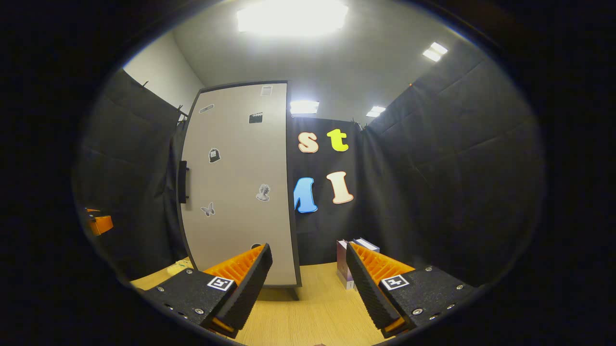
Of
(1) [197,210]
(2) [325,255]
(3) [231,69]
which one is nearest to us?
(1) [197,210]

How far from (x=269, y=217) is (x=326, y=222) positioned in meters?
0.897

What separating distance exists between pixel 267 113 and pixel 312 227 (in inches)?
43.75

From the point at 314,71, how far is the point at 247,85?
2127 mm

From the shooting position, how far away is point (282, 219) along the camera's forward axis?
44.2cm

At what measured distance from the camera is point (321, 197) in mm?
1368

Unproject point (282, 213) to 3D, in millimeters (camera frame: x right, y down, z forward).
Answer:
(-79, 125, 443)

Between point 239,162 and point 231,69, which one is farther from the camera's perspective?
point 231,69

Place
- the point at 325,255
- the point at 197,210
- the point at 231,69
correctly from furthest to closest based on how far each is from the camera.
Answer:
the point at 231,69 → the point at 325,255 → the point at 197,210

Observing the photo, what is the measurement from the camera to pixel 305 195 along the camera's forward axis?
135.3cm

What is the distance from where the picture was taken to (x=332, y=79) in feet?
6.976

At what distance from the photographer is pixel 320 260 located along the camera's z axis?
1.142 meters

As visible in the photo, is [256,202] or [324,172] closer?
[256,202]

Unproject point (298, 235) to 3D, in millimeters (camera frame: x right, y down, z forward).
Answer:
(-90, 583, 1266)

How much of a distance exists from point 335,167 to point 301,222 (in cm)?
65.4

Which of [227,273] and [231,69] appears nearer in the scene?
[227,273]

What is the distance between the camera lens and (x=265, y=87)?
0.476 m

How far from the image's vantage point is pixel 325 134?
1581mm

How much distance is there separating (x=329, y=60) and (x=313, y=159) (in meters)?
1.809

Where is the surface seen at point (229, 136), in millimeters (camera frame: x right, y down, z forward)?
(-266, -154, 451)

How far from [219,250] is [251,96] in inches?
25.48

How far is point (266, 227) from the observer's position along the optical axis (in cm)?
43.8

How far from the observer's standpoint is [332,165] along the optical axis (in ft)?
4.759
